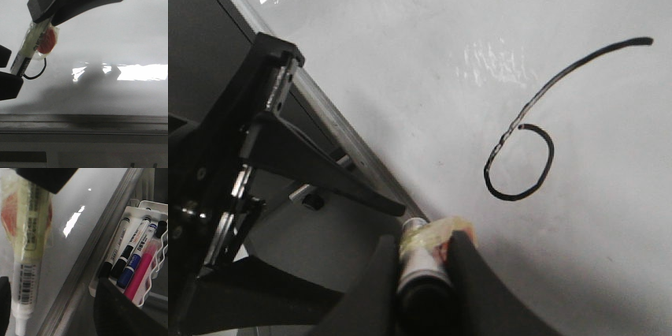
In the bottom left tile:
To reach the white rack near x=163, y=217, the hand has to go right.
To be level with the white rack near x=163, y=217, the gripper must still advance 32.5 cm.
